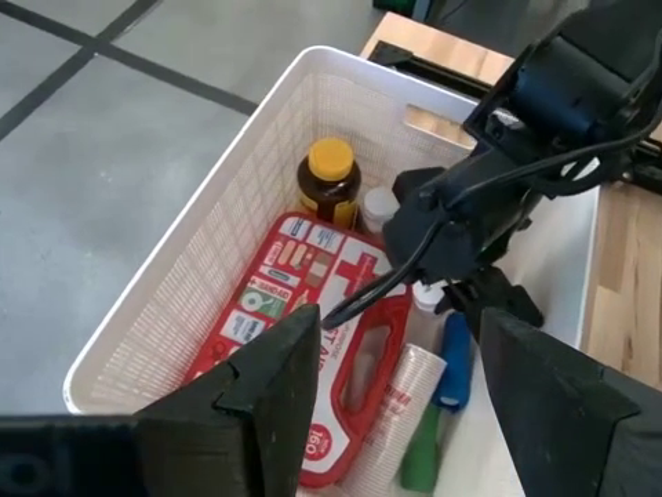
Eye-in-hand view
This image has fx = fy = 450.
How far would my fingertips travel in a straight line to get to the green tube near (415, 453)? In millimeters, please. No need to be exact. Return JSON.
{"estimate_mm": 371}
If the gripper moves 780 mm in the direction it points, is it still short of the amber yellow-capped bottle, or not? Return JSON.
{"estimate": false}
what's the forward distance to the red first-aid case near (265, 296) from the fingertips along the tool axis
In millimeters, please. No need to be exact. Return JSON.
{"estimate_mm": 291}
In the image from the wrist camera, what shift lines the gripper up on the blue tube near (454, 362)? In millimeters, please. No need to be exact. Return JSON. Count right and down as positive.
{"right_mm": 80, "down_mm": 210}
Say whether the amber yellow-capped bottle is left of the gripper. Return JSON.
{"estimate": true}
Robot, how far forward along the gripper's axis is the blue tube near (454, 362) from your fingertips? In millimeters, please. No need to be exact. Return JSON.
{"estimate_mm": 300}
